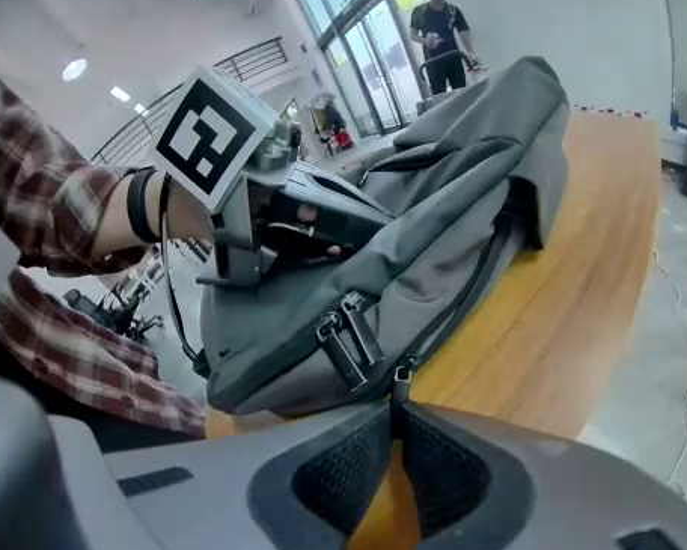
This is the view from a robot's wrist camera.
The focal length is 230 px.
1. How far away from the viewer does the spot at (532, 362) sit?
100 mm.
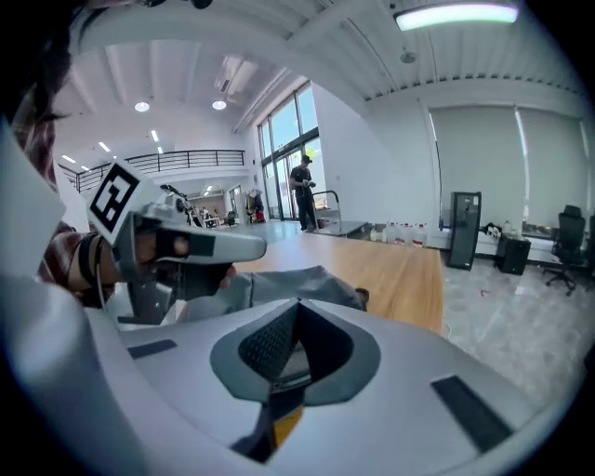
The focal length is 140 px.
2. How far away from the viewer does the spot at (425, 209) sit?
2008 mm.
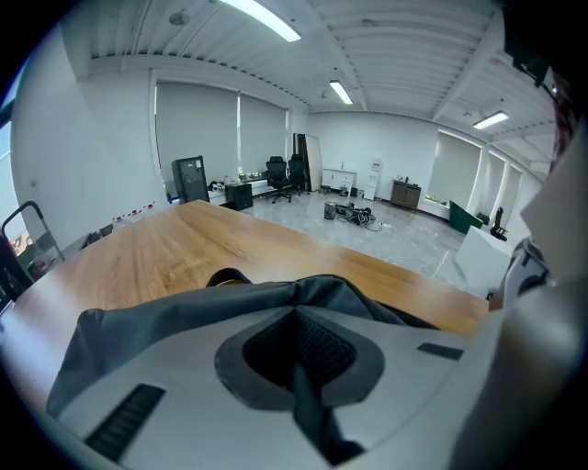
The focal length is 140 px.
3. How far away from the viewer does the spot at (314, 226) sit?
2330 mm.
